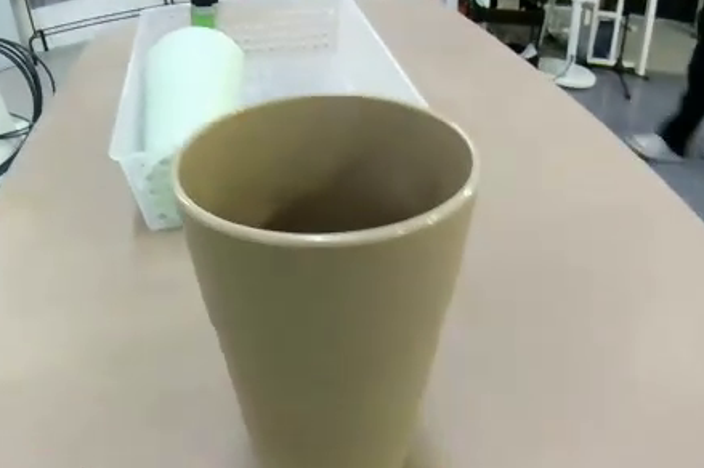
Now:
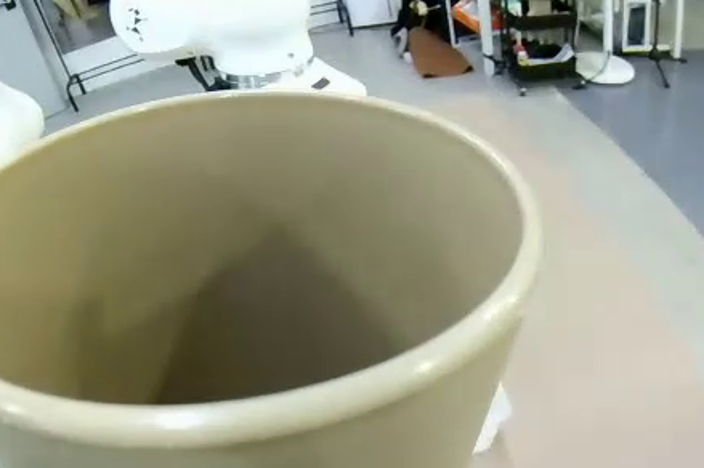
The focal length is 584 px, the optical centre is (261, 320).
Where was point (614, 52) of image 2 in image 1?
[578, 60]
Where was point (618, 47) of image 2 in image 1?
[582, 57]
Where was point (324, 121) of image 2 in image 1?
moved
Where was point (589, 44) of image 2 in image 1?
[553, 51]
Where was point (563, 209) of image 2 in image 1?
[503, 59]
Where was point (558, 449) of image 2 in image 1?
[495, 208]
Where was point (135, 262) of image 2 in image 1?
out of view
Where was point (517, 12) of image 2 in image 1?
[484, 4]
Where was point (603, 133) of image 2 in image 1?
hidden
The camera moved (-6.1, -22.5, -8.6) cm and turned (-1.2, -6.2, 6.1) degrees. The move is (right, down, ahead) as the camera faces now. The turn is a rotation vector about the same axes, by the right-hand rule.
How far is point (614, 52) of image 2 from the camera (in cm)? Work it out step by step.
Same point in image 1: (578, 60)
Lens distortion: too large to triangulate
Depth by eye: about 265.6 cm
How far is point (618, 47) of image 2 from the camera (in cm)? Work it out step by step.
Same point in image 1: (582, 57)
Lens distortion: too large to triangulate
Depth by eye: about 262.2 cm
